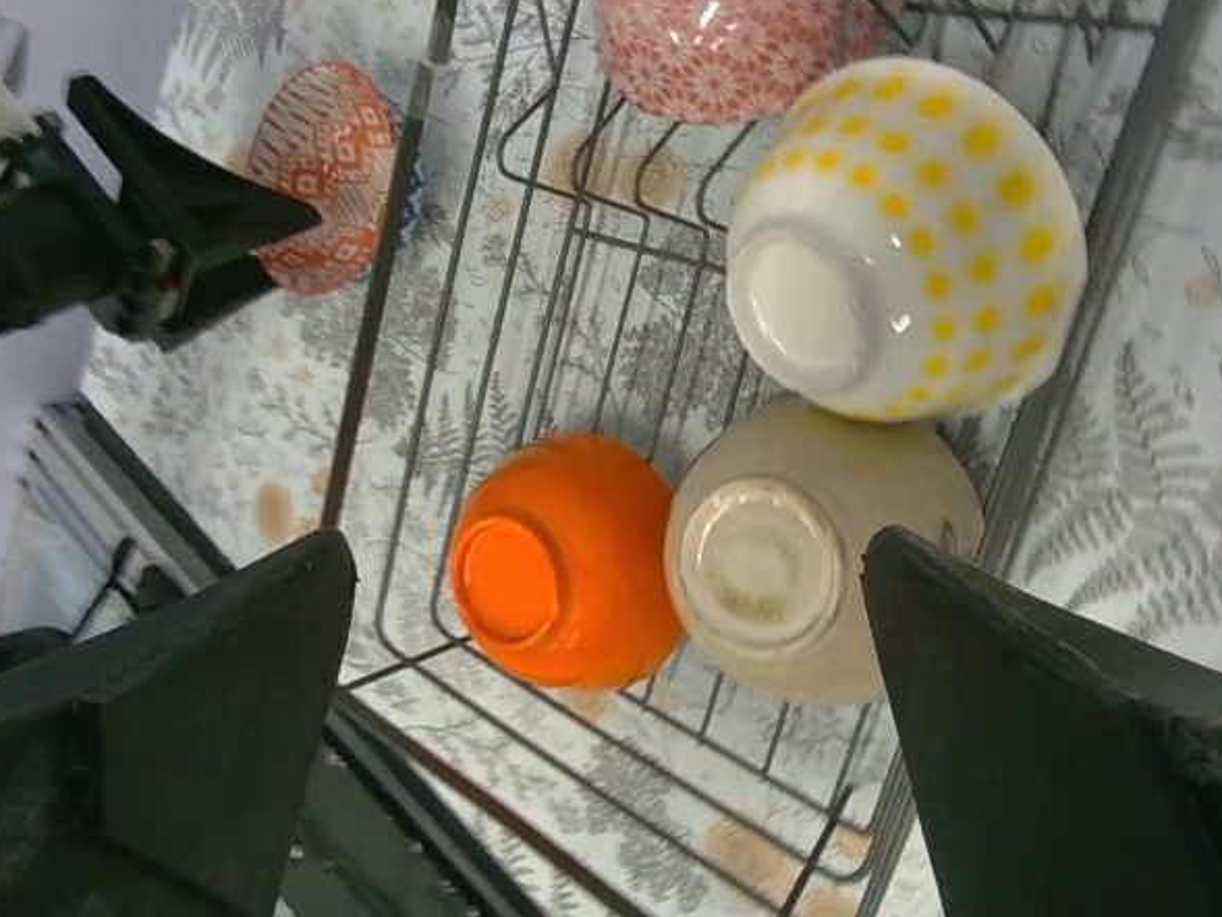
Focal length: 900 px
Toward the orange bowl at (557, 544): must the yellow-dotted bowl at (905, 239) shift left or right in the frame?
A. right
B. left
-> B
From the camera's view, to reach the yellow-dotted bowl at (905, 239), which way must the rack at (575, 328) travel horizontally?
A. right
B. left
-> A
Does the yellow-dotted bowl at (905, 239) span more than 0.06 meters in width?
A. Yes
B. No
-> A
The orange bowl at (557, 544) is where the yellow-dotted bowl at (905, 239) needs to go. Does it have to move closer to the camera or farther from the camera?
A. farther
B. closer
-> A
With the yellow-dotted bowl at (905, 239) as the destination, does the rack at (575, 328) travel closer to the camera or farther from the camera?
A. farther
B. closer
-> B
